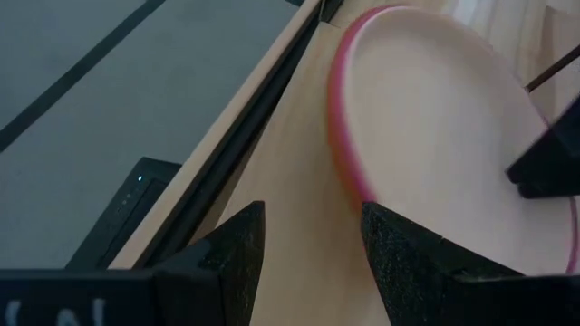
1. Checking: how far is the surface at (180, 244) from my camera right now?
Estimated at 21.6 centimeters.
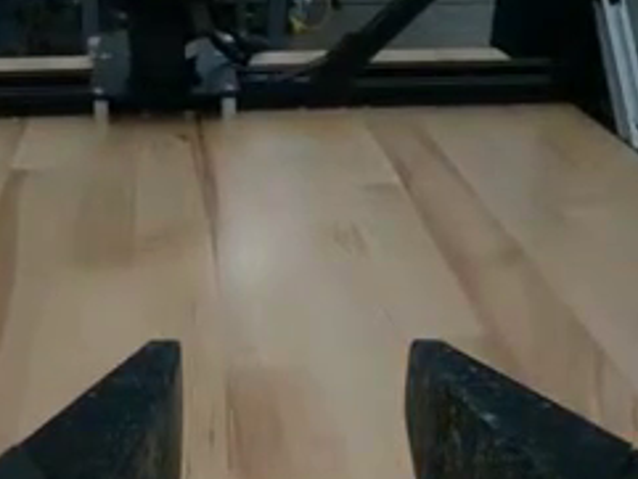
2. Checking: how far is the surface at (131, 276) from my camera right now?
Estimated at 49.3 centimeters.
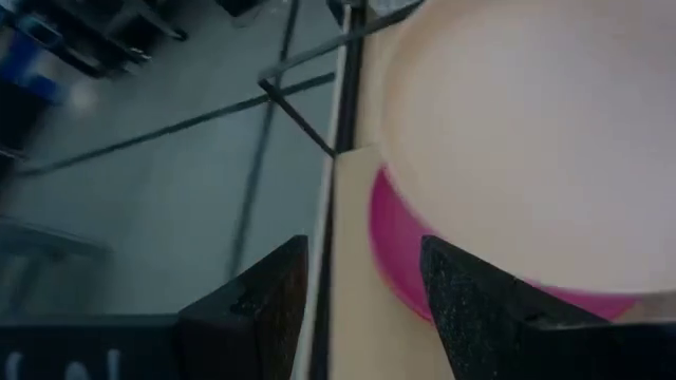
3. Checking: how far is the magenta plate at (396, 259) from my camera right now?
Estimated at 29.1 centimeters.
